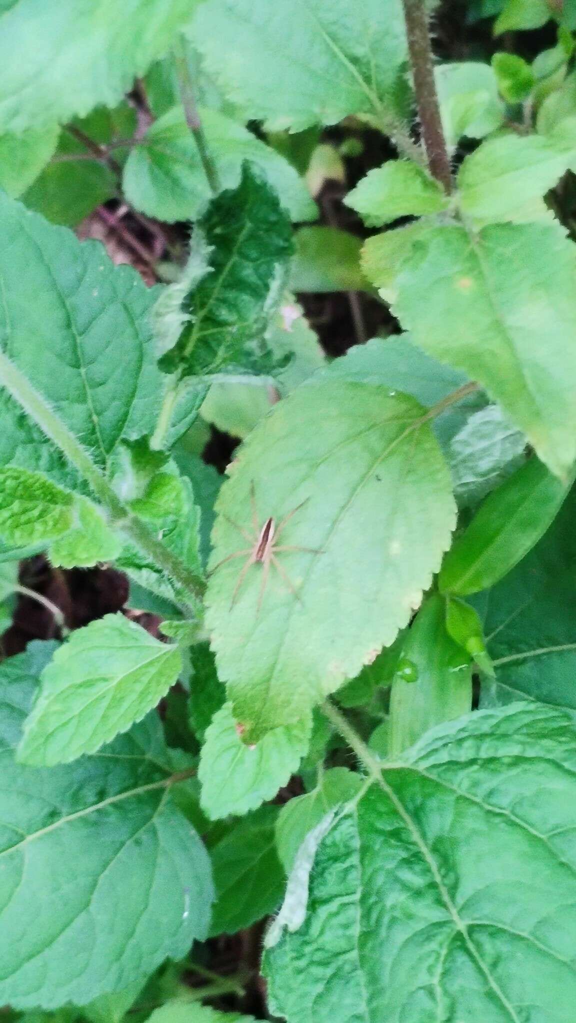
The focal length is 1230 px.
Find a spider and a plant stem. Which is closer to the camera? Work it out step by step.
Spider: pixel (263, 549), depth ≈ 23.0 cm
Plant stem: pixel (195, 118), depth ≈ 30.9 cm
Depths: 23.0 < 30.9
Answer: spider
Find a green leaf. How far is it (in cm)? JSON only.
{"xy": [335, 546], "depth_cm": 23.1}
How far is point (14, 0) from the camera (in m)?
0.171
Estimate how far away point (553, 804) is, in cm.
23.2
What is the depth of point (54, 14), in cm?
17.1
